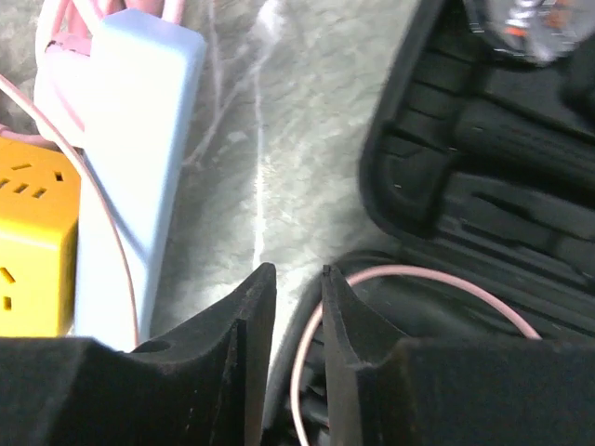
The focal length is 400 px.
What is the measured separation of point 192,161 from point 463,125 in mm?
128

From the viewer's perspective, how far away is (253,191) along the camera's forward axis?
0.20m

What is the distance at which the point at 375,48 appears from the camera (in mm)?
178

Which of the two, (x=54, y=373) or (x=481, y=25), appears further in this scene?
(x=481, y=25)

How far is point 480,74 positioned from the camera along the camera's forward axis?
0.16 meters

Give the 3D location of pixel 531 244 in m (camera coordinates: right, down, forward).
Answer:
(0.097, 0.009, 0.162)

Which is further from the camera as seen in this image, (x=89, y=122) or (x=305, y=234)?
(x=305, y=234)

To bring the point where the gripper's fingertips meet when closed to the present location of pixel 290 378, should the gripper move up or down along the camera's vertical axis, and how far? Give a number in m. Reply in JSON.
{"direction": "down", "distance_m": 0.062}

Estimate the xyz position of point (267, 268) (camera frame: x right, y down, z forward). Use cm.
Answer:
(-1.0, 1.5, 13.5)

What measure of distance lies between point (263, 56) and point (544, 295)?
0.16 meters

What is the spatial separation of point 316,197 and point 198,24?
9.8 centimetres

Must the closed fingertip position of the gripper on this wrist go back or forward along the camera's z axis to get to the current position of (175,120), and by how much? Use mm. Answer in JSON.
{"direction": "back", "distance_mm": 23}

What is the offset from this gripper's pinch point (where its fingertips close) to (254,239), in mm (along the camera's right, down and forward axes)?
(-22, -10, 59)

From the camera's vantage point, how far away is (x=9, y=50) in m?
0.21

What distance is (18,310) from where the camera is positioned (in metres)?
0.15

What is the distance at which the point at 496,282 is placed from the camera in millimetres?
170

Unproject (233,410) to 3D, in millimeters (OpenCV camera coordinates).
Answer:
(-11, 32, 70)

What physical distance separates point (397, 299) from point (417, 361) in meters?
0.16

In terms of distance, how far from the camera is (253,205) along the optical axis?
205 millimetres

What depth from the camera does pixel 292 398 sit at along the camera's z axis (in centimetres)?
20.3

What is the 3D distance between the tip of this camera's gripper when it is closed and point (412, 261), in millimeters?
61

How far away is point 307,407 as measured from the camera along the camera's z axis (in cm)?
20.4

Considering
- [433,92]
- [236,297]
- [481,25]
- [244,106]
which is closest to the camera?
[236,297]

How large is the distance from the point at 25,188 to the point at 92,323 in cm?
5.8

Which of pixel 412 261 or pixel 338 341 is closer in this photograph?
pixel 338 341

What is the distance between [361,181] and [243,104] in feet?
0.24

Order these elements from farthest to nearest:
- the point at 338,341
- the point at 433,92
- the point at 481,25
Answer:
the point at 433,92 > the point at 481,25 > the point at 338,341
